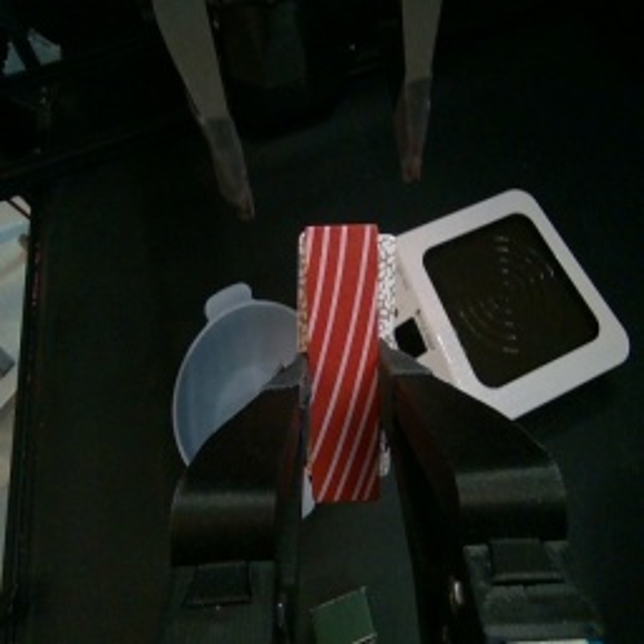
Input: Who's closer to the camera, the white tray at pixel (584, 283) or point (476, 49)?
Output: white tray at pixel (584, 283)
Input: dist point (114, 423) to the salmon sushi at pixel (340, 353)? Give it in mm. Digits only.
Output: 334
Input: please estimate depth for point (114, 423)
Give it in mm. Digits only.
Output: 384
